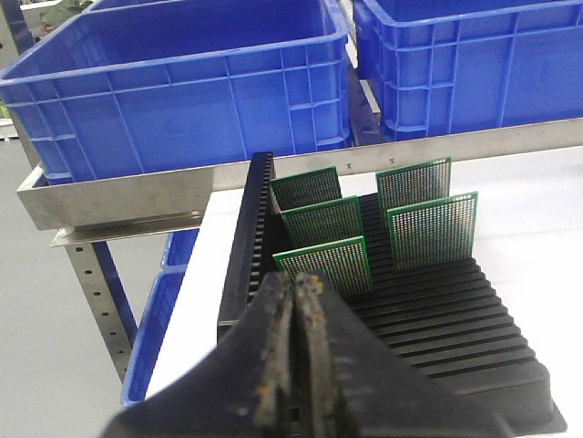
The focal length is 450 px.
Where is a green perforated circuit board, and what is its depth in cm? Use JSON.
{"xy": [432, 232], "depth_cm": 33.2}
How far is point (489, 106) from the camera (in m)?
0.57
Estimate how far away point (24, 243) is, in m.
2.11
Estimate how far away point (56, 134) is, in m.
0.56
